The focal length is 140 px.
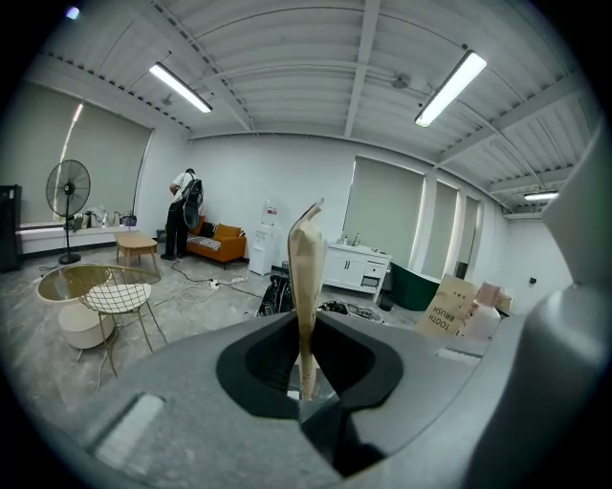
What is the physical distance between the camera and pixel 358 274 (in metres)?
2.15

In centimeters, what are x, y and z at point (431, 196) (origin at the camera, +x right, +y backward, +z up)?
(263.5, -234.3, 95.5)

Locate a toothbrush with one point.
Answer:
(308,258)

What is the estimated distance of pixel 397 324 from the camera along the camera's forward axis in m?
1.54

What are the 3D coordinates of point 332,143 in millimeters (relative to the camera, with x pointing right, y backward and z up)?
(557, -2511, 1955)

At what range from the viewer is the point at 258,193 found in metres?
2.75

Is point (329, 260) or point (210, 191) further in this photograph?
point (210, 191)

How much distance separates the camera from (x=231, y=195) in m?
2.81

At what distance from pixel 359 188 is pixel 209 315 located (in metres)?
3.00

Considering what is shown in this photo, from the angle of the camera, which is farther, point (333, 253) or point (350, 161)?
point (350, 161)

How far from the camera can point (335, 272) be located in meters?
2.19

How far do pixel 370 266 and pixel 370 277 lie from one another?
173mm

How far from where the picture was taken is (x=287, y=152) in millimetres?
2619

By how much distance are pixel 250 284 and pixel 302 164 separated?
92.07 inches

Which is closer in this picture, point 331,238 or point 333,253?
point 333,253

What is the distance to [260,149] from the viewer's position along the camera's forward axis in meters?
2.67

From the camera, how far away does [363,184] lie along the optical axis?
2589 mm

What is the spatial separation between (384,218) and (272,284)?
2.42 metres
